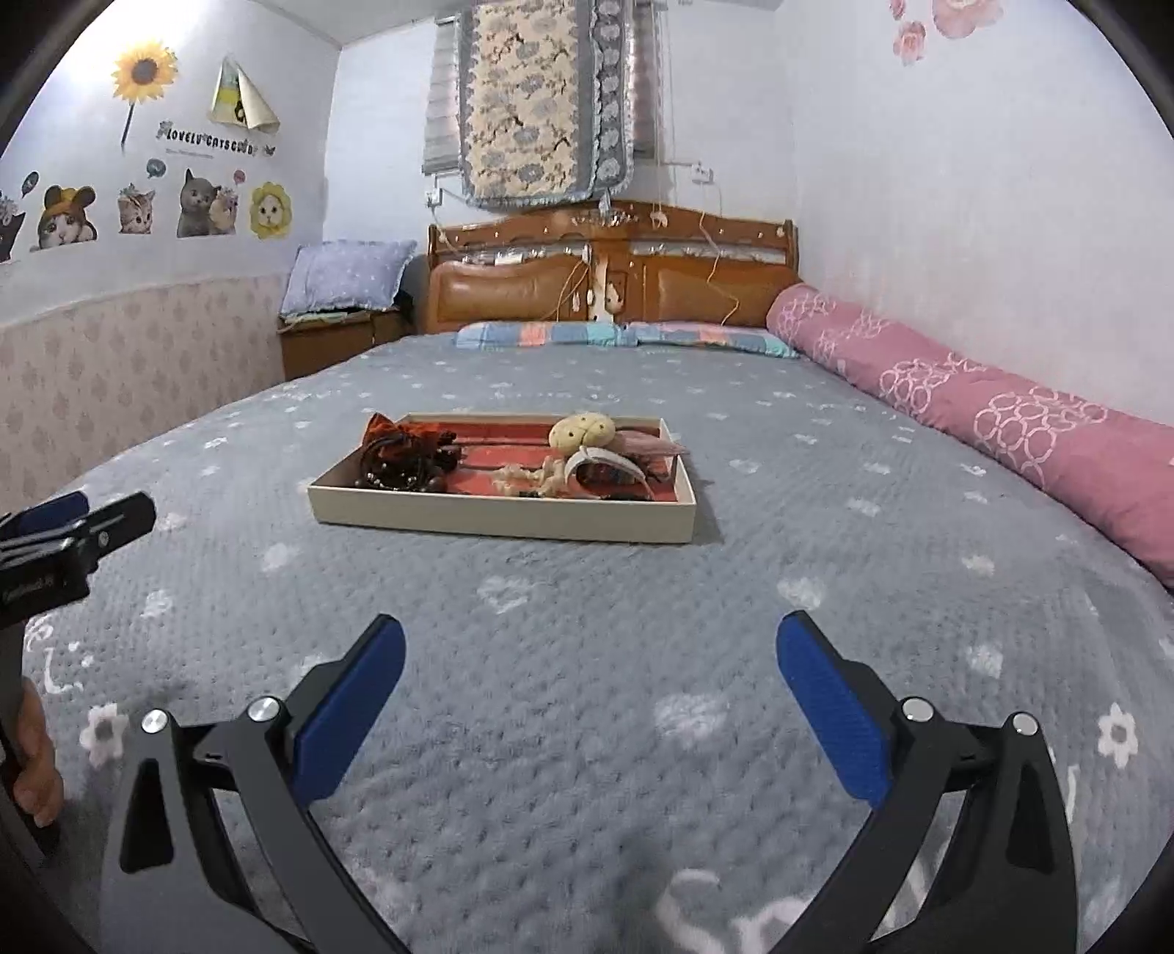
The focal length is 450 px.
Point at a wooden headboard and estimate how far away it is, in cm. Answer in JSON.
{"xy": [572, 263], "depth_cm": 189.6}
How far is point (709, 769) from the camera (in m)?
0.158
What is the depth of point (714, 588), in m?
0.288
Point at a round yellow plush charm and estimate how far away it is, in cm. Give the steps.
Position in the image: (577, 432)
Edge pixels: (549, 442), (614, 424)
Size in pixels = √((614 − 549)² + (442 − 424)²) = 67 px
Actual size ≈ 6.1 cm
Depth = focal length × actual size ÷ size in pixels = 450 × 6.1 ÷ 67 = 41.0 cm
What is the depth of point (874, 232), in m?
1.151
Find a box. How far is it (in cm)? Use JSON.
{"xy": [336, 501], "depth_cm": 34.5}
